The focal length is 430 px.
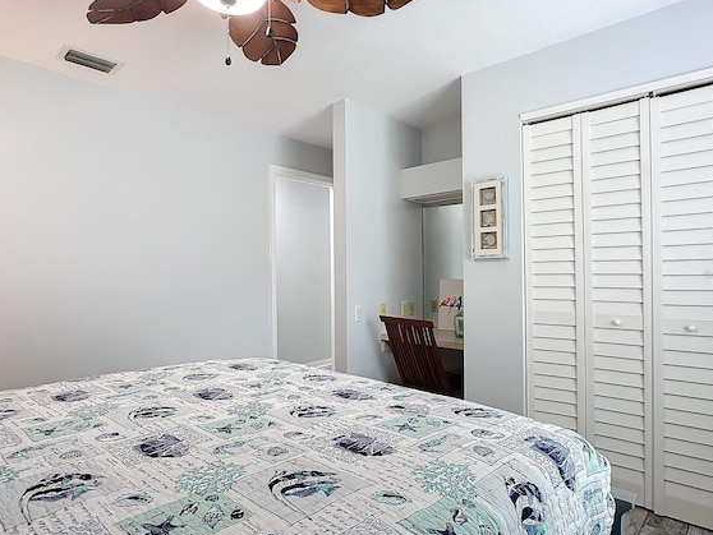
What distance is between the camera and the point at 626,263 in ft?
7.16

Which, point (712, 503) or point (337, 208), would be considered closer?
point (712, 503)

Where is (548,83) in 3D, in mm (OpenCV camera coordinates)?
(1055, -1011, 2403)

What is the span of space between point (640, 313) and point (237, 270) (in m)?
2.66

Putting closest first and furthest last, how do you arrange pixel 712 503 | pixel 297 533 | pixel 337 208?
pixel 297 533
pixel 712 503
pixel 337 208

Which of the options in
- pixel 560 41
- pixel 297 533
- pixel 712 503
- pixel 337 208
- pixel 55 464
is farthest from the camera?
pixel 337 208

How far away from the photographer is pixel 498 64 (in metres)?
2.56

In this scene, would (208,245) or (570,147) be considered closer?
(570,147)

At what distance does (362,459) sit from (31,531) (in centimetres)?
63

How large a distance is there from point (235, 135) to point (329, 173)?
1.05 m

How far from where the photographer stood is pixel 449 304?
11.2ft

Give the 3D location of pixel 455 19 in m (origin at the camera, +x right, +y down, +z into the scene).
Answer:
(0.48, -1.20, 2.11)

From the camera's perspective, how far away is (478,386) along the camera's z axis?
264 centimetres

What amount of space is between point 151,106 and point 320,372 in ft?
7.43

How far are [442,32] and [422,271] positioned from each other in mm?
1957

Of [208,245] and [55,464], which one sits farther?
[208,245]

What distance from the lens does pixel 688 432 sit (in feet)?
6.59

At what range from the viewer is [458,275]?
11.6ft

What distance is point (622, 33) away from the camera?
2174 mm

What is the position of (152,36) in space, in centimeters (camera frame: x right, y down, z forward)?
(-105, -119, 219)

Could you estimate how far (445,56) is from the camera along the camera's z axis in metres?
2.48

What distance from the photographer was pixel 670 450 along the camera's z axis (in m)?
2.05

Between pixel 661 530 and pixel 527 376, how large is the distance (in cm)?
87
